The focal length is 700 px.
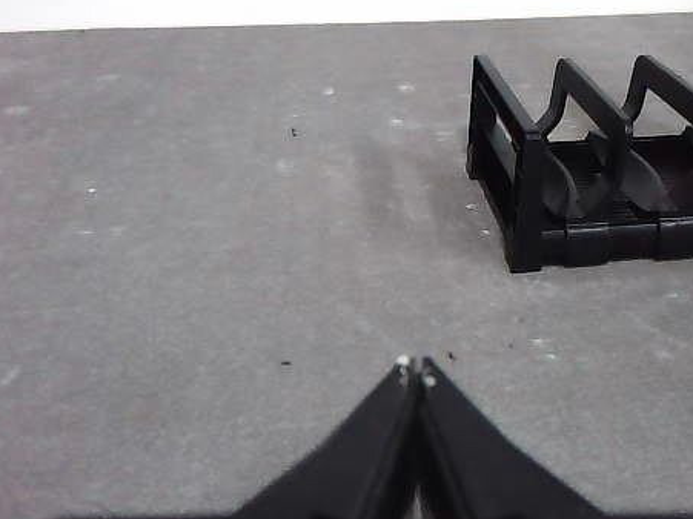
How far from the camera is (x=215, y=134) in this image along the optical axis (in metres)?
0.514

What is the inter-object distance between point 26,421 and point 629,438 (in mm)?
235

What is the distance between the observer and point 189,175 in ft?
1.513

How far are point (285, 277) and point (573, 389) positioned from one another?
0.508ft

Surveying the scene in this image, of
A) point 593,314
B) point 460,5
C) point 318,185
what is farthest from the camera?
point 460,5

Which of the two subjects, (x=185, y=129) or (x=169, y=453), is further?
(x=185, y=129)

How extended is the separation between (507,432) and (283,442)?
0.087 meters

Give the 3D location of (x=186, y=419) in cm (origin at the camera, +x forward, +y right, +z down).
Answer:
(28.5, -6.2, 6.3)

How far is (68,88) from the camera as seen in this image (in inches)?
23.47

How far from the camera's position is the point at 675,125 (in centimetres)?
50.9

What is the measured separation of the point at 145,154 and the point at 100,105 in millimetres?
105

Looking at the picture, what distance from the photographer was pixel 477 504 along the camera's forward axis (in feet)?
0.260

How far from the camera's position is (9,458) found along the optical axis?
275 millimetres

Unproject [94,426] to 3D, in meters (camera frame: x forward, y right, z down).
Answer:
(0.286, -0.097, 0.065)

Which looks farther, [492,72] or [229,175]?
[229,175]

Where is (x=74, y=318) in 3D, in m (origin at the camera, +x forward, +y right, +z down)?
(0.342, -0.126, 0.027)

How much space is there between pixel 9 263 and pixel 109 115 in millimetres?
197

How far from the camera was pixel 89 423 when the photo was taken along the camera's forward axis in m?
0.287

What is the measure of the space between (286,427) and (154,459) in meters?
0.049

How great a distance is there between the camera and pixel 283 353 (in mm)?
315

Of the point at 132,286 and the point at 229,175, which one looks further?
the point at 229,175

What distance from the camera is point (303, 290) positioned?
13.90 inches

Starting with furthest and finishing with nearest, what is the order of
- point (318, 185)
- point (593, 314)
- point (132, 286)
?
1. point (318, 185)
2. point (132, 286)
3. point (593, 314)
